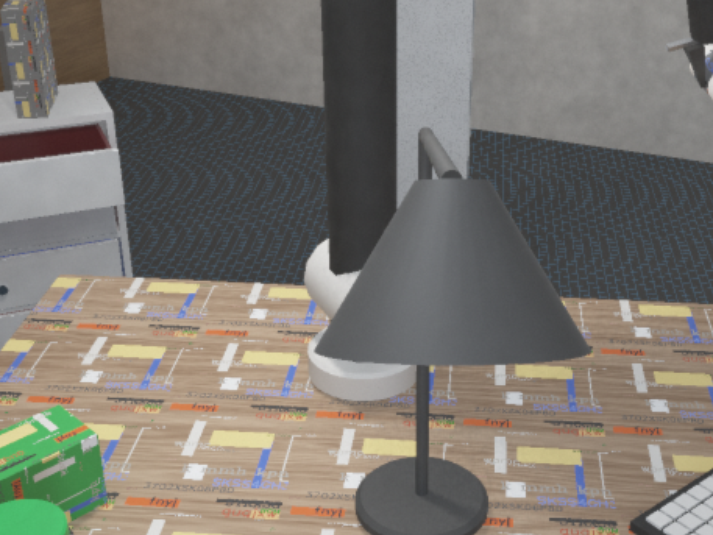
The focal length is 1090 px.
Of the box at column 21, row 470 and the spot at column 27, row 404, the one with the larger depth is the spot at column 27, row 404.
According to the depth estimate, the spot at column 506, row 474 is 102 centimetres from the camera.
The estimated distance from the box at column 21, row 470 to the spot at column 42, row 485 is 3 centimetres.
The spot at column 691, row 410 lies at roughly 111 centimetres from the camera.
